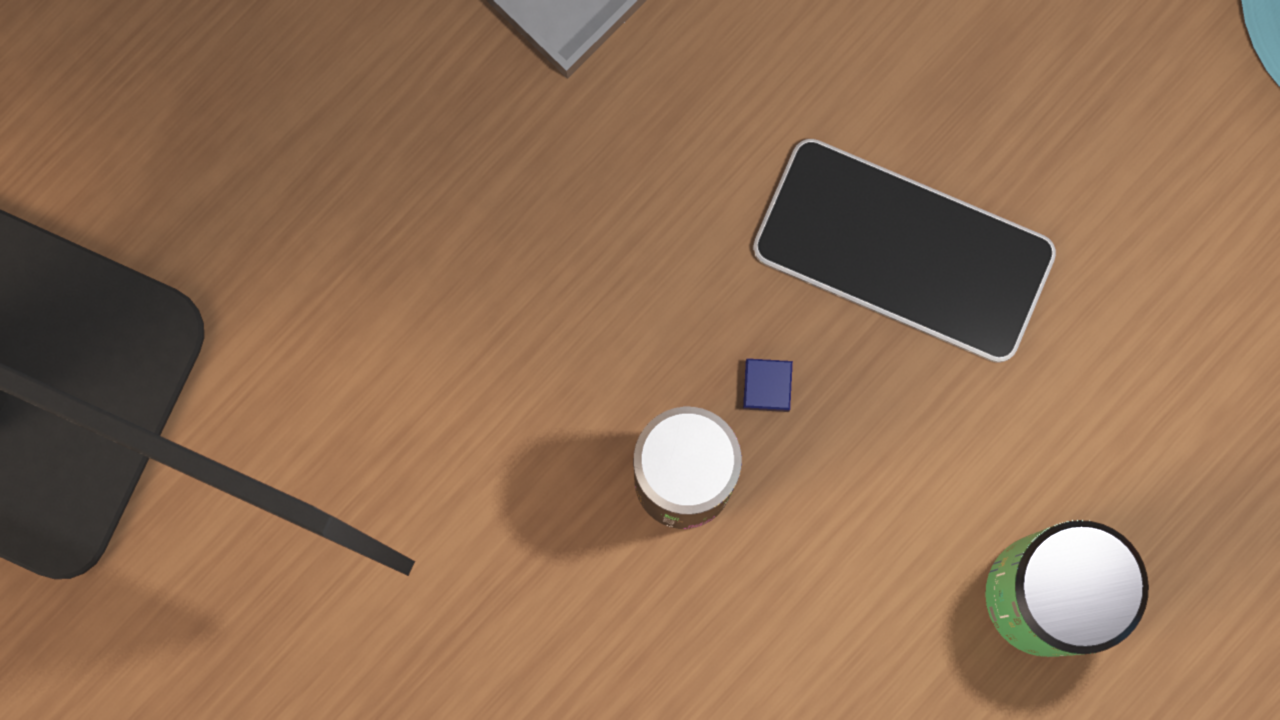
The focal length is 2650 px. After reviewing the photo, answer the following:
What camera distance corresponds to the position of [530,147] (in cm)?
145.4

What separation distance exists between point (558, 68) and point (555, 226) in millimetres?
87

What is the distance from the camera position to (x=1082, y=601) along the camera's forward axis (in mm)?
1302

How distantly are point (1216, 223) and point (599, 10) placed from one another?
0.358 m

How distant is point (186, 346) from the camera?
4.694 ft

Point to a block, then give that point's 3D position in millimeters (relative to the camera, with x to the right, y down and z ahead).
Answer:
(767, 385), at (69, 14, 1425)

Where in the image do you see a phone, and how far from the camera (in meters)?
(904, 250), 1.439 meters

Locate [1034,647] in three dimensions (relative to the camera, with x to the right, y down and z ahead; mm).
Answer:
(202, 147, 1357)

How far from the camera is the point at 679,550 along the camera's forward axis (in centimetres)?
142.7

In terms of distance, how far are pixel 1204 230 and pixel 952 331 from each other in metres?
0.151

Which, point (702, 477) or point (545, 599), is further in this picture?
point (545, 599)

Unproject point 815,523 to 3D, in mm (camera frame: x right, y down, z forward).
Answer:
(95, 88, 1429)

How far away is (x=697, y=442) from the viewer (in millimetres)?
1300

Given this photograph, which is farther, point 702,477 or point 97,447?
point 97,447

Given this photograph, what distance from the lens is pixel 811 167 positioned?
144.4 cm

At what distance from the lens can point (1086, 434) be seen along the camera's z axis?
1.435 m

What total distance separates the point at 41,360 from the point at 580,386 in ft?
0.955

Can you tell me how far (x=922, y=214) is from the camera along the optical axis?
144.1 centimetres
